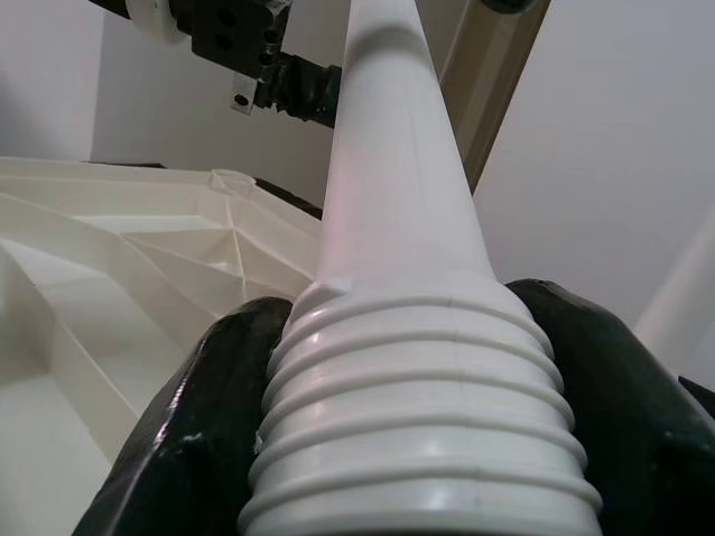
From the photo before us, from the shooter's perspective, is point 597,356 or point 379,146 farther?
point 379,146

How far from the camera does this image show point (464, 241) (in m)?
0.079

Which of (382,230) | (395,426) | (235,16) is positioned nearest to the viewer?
(395,426)

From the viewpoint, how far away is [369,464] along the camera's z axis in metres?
0.053

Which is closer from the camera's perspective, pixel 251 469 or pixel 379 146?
pixel 251 469

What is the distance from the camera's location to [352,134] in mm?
107

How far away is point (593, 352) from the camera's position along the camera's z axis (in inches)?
2.56

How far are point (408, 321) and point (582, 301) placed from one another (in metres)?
0.034

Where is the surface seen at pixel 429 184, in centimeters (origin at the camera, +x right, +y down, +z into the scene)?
(1.4, -1.6, 8.8)

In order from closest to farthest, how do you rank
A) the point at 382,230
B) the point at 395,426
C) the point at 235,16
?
the point at 395,426
the point at 382,230
the point at 235,16

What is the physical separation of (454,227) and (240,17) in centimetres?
10.9

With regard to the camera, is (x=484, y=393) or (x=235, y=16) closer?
(x=484, y=393)

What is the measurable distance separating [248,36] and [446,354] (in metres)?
0.130

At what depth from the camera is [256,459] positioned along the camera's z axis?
0.060 meters

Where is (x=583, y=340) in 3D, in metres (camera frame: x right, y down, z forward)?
(0.033, 0.011, 0.067)

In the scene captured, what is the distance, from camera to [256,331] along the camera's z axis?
0.239 ft

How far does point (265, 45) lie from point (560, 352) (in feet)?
0.414

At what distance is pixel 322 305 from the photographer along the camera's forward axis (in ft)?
0.223

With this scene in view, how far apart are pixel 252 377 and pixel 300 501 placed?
0.019 metres

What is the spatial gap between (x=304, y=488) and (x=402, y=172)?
2.34 inches

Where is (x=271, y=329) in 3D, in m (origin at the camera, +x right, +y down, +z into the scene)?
(-0.014, 0.010, 0.074)

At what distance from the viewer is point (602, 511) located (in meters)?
0.061

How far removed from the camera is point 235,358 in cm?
6.8
